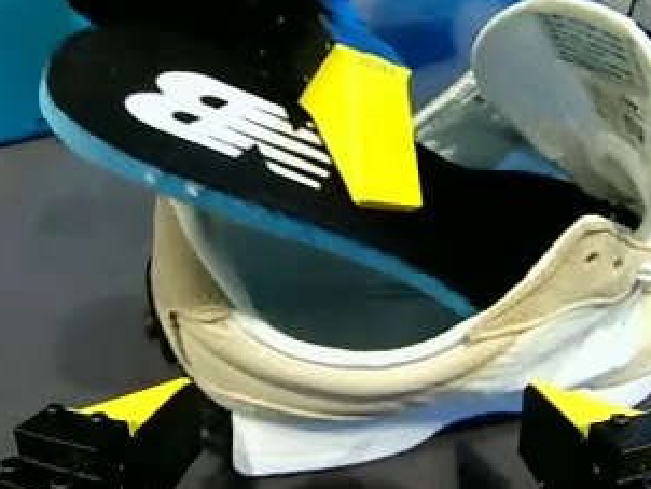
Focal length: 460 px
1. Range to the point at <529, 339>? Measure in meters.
Depth: 0.112 m.
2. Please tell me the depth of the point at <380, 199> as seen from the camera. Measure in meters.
It's roughly 0.105 m from the lens.
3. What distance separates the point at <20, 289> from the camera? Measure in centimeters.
The depth is 23.7 cm.
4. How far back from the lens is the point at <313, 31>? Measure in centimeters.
Roughly 11.6 cm.
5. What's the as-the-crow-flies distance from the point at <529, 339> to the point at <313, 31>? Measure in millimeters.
That's roughly 103 mm.
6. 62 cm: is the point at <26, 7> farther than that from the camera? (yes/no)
no
